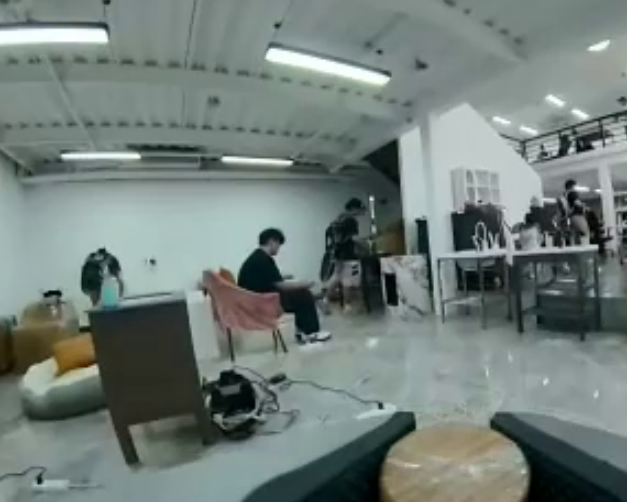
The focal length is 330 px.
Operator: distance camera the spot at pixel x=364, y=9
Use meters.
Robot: 2.45 m
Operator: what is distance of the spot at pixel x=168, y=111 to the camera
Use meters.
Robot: 4.46 m
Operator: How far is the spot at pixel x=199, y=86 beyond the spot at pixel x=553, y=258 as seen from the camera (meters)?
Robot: 1.24 m
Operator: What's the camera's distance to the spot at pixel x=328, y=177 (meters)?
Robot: 6.38 m
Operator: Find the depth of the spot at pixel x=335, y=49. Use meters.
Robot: 3.10 m
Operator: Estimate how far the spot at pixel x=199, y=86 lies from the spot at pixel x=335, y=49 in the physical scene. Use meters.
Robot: 1.48 m
